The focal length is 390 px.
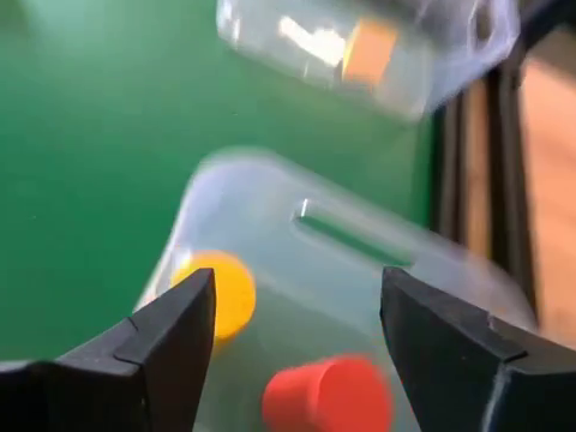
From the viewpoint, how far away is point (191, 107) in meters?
0.251

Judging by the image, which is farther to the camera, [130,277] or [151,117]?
[151,117]

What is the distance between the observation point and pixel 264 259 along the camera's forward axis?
22.3 centimetres

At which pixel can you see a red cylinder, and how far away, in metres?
(330, 393), 0.141 metres

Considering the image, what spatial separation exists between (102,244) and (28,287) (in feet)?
0.126

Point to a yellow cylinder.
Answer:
[223, 292]

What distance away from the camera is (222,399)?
7.24 inches

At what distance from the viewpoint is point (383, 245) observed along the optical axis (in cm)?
25.6

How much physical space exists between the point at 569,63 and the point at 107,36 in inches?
111.26

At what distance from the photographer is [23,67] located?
0.724 feet

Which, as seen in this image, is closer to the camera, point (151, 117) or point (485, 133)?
point (151, 117)

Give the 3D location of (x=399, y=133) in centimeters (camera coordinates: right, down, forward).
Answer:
(8.5, -6.4, 30.6)

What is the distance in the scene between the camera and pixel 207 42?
0.280 metres

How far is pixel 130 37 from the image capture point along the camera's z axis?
0.846ft

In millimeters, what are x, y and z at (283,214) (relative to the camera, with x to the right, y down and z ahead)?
(-3, -1, 240)

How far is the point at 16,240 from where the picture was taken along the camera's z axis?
0.595 feet

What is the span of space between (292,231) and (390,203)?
3.11 inches

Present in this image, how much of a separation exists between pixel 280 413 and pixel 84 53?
23.9 centimetres
